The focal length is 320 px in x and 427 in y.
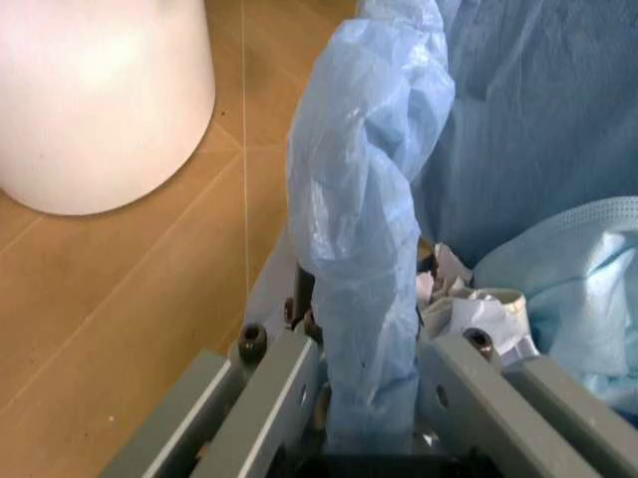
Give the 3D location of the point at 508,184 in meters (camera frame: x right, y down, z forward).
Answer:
(0.114, -0.025, 0.190)

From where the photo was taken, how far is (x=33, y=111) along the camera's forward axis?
0.318m

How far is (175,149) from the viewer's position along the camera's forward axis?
1.488 ft

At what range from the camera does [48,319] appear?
392 millimetres

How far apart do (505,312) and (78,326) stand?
452mm

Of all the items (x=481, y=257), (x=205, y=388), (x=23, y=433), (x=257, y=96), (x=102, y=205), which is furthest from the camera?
(x=257, y=96)

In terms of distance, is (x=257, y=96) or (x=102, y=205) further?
(x=257, y=96)

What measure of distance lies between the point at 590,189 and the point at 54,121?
454 mm

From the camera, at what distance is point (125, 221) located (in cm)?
44.8

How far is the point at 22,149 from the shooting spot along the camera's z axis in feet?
1.153

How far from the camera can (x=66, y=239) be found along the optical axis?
1.414 ft

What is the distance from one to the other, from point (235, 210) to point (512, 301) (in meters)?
0.374

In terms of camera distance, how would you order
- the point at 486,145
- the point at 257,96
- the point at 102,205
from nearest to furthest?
the point at 486,145 < the point at 102,205 < the point at 257,96

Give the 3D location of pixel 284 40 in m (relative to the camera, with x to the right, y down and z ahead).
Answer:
(-0.059, -0.283, 0.609)

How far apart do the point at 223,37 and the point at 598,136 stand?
0.592m

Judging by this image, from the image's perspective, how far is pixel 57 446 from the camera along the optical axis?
0.345 meters

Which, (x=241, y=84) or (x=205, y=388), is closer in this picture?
(x=205, y=388)

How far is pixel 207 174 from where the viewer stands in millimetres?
487

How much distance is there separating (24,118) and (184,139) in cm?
17.5

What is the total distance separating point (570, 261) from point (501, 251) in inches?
1.37

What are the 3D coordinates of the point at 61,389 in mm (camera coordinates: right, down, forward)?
(-290, 128, 365)

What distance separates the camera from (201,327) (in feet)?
1.324

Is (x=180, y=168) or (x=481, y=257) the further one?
(x=180, y=168)
